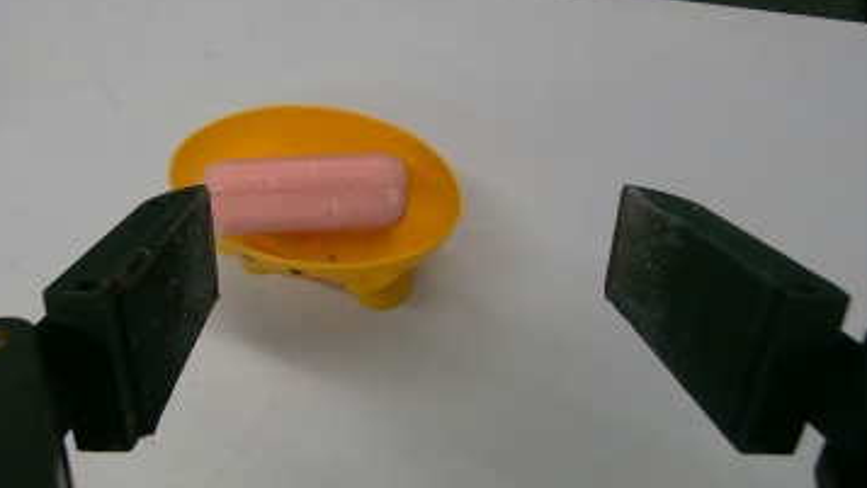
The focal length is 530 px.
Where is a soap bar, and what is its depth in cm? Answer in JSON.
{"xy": [316, 193], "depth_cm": 19.0}
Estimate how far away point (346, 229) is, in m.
0.194
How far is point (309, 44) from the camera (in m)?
0.349
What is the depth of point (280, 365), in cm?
23.0
